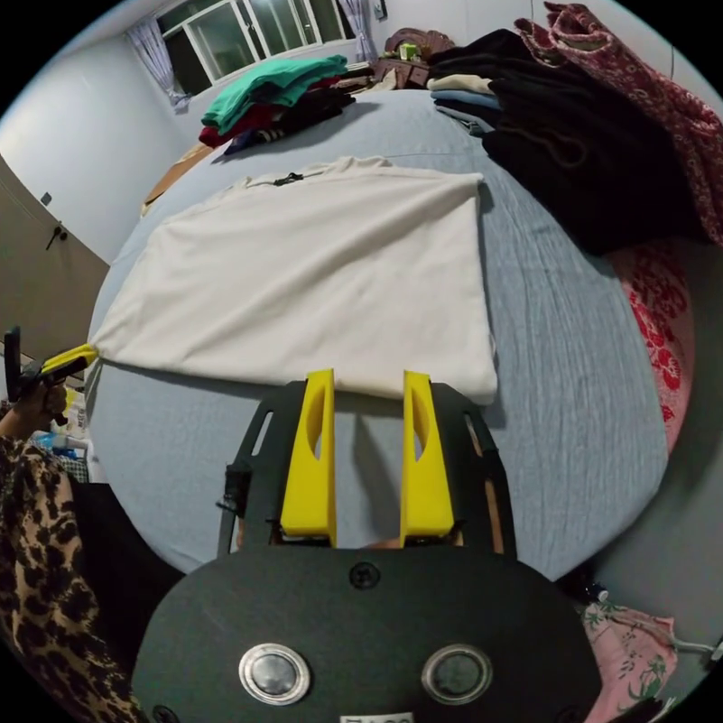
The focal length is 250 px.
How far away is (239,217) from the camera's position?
1.219ft

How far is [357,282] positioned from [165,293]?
0.332 m

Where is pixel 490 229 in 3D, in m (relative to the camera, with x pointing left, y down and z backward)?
(-0.157, -0.167, -0.267)

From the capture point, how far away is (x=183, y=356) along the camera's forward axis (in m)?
0.275

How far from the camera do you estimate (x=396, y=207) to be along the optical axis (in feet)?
0.961

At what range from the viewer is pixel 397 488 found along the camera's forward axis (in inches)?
7.05

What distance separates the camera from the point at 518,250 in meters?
0.248

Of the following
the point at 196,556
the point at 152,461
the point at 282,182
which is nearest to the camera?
the point at 196,556

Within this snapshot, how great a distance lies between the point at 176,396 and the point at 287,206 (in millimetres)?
316

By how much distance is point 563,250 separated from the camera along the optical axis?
239 mm

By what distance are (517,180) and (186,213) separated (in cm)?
66.8

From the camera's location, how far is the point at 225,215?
0.389 metres

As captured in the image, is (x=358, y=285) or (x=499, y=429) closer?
(x=499, y=429)

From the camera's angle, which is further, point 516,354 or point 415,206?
point 415,206

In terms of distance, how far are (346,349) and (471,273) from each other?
151mm

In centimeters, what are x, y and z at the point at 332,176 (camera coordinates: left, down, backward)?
(5.1, -31.1, -36.2)

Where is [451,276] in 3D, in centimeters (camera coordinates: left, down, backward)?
(-9.0, -8.8, -23.9)

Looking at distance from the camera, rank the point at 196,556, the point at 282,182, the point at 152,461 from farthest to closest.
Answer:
the point at 282,182
the point at 152,461
the point at 196,556

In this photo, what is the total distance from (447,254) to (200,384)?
0.309 m

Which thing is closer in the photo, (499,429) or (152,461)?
(499,429)

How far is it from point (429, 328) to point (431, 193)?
210 mm

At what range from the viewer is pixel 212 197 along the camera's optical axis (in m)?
0.451

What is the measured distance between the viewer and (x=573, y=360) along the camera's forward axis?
19.0 centimetres
